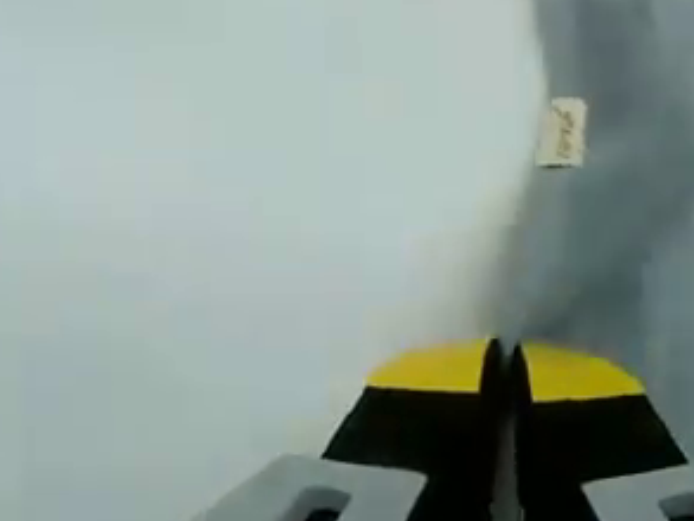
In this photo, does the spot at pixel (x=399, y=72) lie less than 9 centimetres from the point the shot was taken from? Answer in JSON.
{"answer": false}
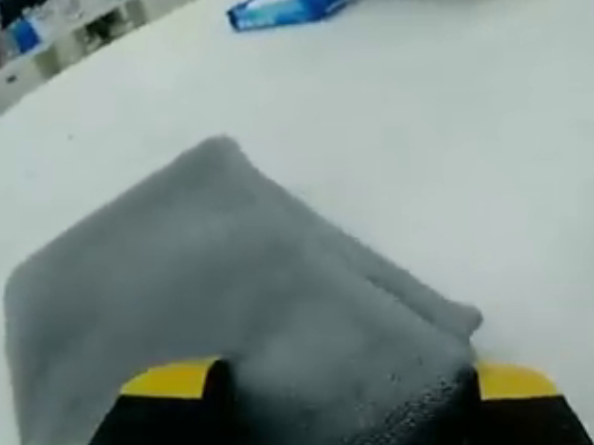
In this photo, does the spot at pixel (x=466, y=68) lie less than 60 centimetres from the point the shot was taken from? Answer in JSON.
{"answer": true}
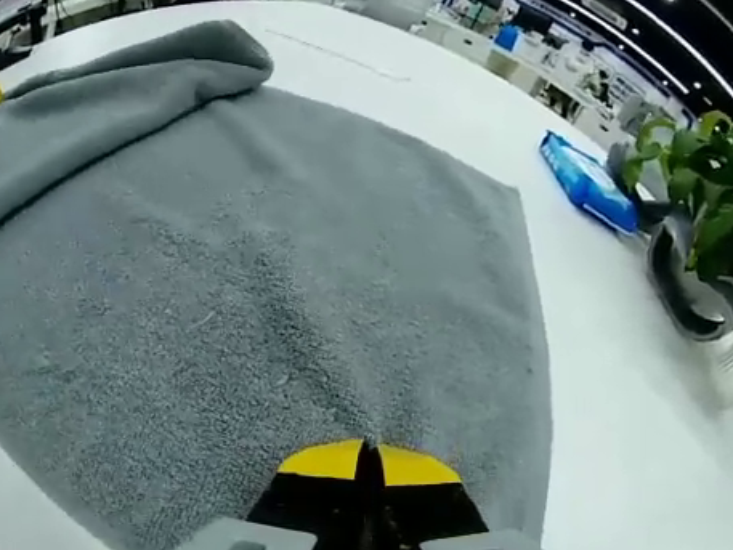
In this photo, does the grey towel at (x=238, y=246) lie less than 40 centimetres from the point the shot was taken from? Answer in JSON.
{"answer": true}
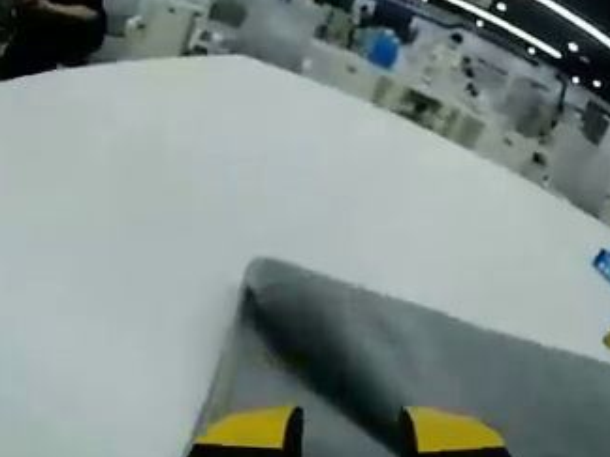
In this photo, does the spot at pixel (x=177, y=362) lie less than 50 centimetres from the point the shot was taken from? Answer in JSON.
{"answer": true}
